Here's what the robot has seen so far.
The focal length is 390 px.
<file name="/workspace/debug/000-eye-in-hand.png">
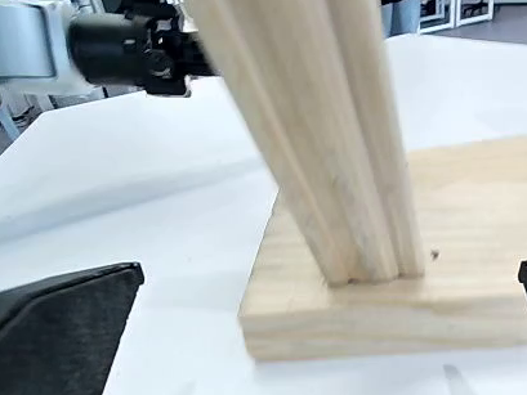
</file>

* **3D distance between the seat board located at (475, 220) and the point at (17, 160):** 54.1 cm.
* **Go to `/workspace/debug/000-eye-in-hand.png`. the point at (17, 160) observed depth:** 53.6 cm.
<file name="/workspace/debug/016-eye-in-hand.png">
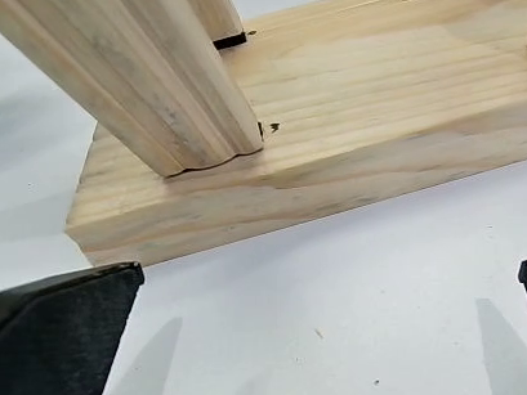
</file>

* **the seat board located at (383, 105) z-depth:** 14.1 cm.
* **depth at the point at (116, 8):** 10.0 cm.
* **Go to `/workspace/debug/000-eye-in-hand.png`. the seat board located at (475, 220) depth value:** 16.0 cm.
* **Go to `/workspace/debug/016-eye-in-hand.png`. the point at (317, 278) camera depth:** 12.6 cm.
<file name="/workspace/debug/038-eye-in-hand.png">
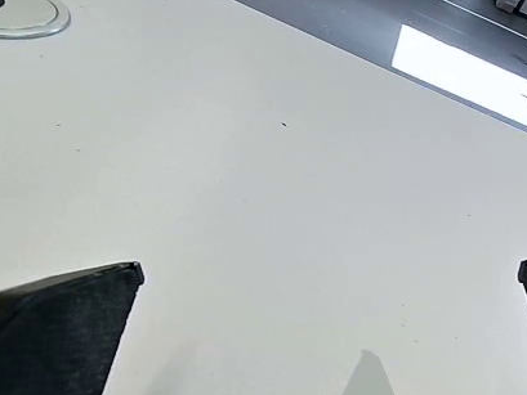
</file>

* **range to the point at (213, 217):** 16.1 cm.
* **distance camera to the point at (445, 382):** 12.3 cm.
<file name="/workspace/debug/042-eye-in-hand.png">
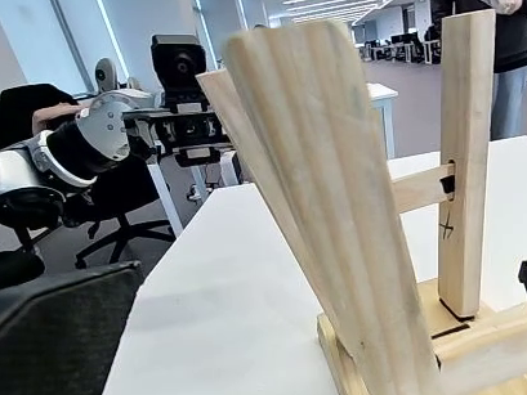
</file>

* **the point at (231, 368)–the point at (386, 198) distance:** 31.8 cm.
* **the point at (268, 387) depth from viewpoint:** 31.0 cm.
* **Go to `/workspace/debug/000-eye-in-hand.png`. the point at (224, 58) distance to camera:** 9.3 cm.
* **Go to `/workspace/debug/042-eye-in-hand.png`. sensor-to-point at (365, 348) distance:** 9.7 cm.
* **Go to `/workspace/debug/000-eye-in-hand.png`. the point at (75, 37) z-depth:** 32.1 cm.
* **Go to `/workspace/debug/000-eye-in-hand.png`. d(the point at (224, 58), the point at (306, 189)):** 3.9 cm.
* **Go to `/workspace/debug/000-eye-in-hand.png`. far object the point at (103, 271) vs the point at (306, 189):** The point at (306, 189).
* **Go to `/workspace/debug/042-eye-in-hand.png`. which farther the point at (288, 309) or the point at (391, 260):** The point at (288, 309).
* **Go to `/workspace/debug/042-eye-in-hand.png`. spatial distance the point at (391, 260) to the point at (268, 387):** 26.8 cm.
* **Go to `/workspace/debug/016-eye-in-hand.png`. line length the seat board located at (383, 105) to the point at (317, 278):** 6.6 cm.
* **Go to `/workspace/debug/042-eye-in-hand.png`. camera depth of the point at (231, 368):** 34.5 cm.
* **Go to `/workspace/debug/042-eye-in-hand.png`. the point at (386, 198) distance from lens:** 7.3 cm.
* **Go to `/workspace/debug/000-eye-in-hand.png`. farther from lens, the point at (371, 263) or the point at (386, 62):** The point at (371, 263).
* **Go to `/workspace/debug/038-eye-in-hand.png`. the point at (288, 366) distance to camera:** 11.9 cm.
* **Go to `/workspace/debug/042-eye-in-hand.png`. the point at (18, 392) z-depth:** 6.3 cm.
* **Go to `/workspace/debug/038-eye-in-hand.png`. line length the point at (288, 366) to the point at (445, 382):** 5.7 cm.
